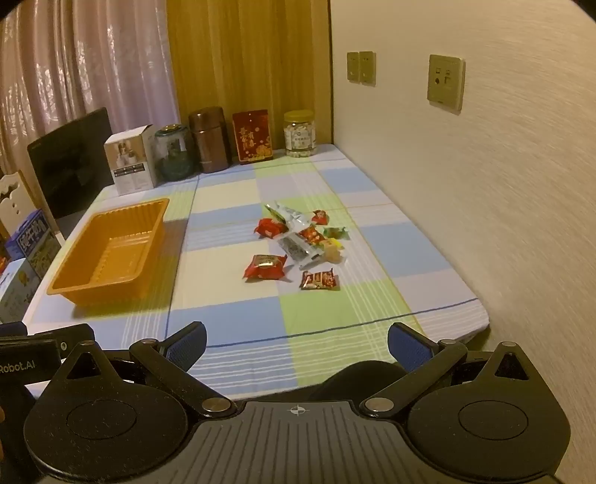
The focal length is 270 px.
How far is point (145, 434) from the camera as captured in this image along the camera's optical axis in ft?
0.139

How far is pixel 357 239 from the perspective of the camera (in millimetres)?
506

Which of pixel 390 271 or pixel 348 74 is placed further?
pixel 348 74

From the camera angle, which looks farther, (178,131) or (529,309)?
(178,131)

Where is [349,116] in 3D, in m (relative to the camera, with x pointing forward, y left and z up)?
(0.745, -0.160, 0.422)

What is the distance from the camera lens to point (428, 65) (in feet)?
1.150

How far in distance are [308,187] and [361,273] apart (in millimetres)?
326

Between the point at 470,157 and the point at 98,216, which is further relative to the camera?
the point at 98,216

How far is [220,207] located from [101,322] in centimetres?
37.4

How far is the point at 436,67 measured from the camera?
1.078ft

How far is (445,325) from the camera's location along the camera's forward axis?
343 mm

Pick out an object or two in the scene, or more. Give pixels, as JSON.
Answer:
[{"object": "clear jar", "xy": [300, 133]}]

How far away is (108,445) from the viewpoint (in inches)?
1.43

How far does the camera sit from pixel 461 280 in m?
0.404

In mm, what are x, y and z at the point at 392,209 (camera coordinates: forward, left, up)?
(579, -210, 105)

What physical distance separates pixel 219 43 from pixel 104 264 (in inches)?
27.81

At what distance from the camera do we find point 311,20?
640 millimetres

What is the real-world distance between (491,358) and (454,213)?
1.334 feet
